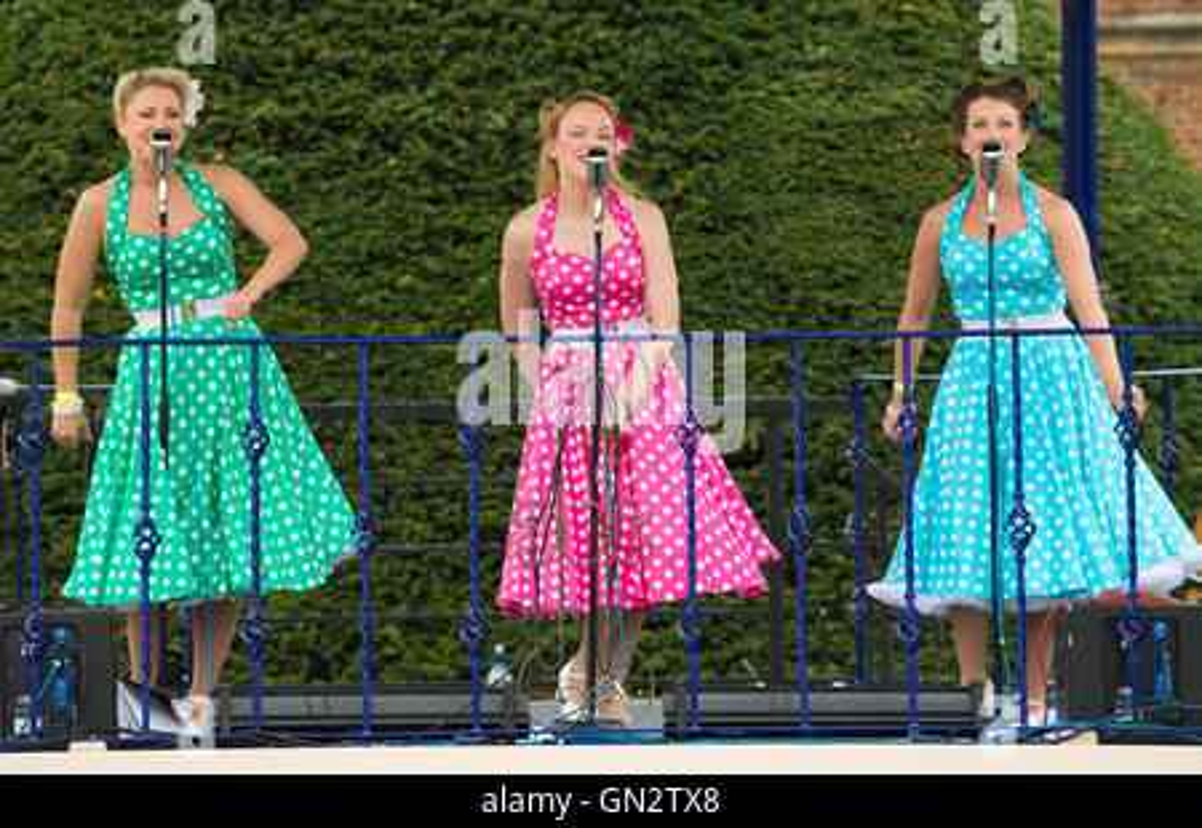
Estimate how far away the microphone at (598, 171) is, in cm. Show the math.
Edge pixels: (598, 147), (598, 189)
True span across the line of sight: about 10.5 cm
Apparent span = 189 - 147 = 42 px
Focal length: about 4390 px
Depth = focal length * true span / apparent span = 4390 * 10.5 / 42 = 1097.5 cm
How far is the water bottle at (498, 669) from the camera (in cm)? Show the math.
Edge pixels: (502, 643), (490, 688)
True span across the line of sight: about 13.9 cm
Apparent span = sqrt((502 - 490)^2 + (688 - 643)^2) = 47 px
Depth = focal length * true span / apparent span = 4390 * 13.9 / 47 = 1298.3 cm
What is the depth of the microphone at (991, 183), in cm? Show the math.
Edge pixels: (997, 142), (988, 225)
True span across the line of sight: about 21.2 cm
Apparent span = sqrt((997 - 988)^2 + (225 - 142)^2) = 83 px
Depth = focal length * true span / apparent span = 4390 * 21.2 / 83 = 1121.3 cm
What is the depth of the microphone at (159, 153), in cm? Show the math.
Edge pixels: (161, 131), (161, 175)
True span across the line of sight: about 11.6 cm
Apparent span = 175 - 131 = 44 px
Depth = focal length * true span / apparent span = 4390 * 11.6 / 44 = 1157.4 cm
